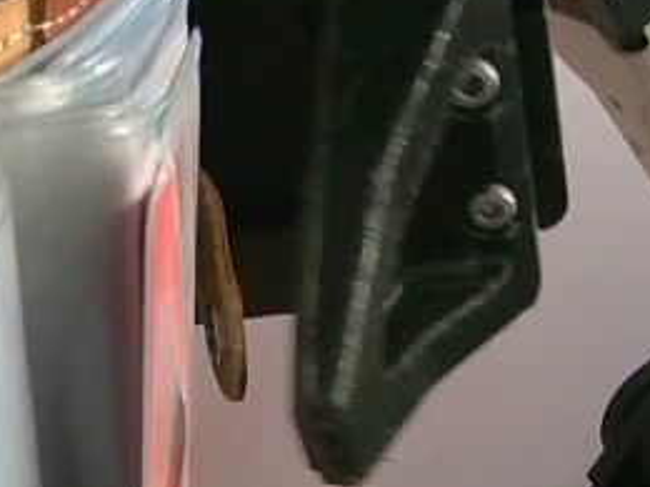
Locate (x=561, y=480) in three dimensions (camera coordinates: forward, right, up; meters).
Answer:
(0.767, 0.175, -0.180)

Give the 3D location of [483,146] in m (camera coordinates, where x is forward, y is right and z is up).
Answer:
(0.162, 0.024, 0.015)

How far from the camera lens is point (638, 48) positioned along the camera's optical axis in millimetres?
282

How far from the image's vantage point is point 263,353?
72.6 centimetres

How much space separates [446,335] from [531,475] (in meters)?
0.65

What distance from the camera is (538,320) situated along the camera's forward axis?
2.395 ft

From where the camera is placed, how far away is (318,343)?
0.12 meters

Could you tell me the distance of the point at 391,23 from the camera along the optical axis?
0.476ft

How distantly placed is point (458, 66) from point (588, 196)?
581mm

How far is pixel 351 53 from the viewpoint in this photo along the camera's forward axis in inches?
5.63

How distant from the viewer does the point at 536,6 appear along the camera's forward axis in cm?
17.9

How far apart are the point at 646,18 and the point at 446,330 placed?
0.480ft

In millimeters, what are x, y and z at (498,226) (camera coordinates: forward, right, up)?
(164, 27, 2)

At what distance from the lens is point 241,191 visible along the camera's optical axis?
18.4 centimetres

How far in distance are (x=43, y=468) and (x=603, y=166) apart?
0.65m

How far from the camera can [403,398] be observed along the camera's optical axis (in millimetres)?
130

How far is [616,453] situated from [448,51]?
31.1cm
